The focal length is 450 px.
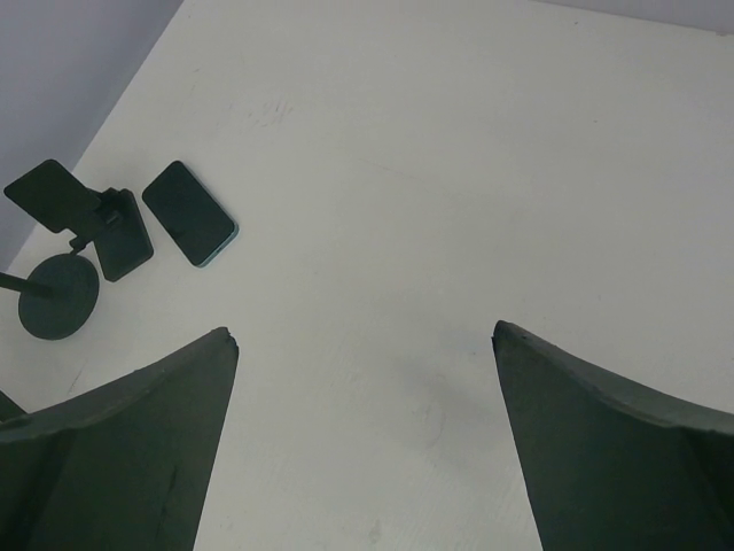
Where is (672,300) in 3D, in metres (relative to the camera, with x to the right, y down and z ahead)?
(0.266, 0.016, 0.388)

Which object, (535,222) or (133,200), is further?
(133,200)

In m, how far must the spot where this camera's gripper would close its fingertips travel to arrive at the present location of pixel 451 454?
0.295

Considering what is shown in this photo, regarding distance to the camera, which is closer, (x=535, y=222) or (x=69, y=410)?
(x=69, y=410)

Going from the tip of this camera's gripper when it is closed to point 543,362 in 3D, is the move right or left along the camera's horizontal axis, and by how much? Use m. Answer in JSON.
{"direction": "right", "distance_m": 0.044}

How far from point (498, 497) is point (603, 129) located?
14.50 inches

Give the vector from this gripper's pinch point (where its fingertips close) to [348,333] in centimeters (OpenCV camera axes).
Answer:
(-1.9, 3.5, 30.8)

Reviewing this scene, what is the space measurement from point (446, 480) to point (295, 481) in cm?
14.5

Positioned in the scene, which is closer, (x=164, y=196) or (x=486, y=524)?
(x=486, y=524)

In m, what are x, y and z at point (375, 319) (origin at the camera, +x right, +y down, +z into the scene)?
(0.007, 0.038, 0.454)

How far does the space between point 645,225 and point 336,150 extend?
1.086 ft

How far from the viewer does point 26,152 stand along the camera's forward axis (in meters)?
0.647

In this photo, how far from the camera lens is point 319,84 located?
56.1 cm

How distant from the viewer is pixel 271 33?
609mm

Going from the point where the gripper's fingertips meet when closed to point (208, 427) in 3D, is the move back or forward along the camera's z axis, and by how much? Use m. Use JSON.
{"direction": "back", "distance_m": 0.027}

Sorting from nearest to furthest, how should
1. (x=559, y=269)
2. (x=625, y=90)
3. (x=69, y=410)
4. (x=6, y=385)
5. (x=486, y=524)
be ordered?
(x=69, y=410) → (x=486, y=524) → (x=559, y=269) → (x=625, y=90) → (x=6, y=385)

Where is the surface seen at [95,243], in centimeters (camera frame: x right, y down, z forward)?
(-35.1, -4.9, 57.1)

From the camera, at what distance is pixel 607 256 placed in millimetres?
413

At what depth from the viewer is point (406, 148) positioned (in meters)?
0.502

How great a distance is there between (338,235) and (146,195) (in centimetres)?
27.2

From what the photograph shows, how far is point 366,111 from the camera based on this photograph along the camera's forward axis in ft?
1.741

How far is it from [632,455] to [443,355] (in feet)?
1.174

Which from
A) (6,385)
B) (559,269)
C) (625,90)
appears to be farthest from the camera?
(6,385)

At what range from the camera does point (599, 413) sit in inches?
3.23

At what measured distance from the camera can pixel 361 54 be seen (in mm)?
557

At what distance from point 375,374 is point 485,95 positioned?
0.327 m

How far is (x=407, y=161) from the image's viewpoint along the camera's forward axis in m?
0.497
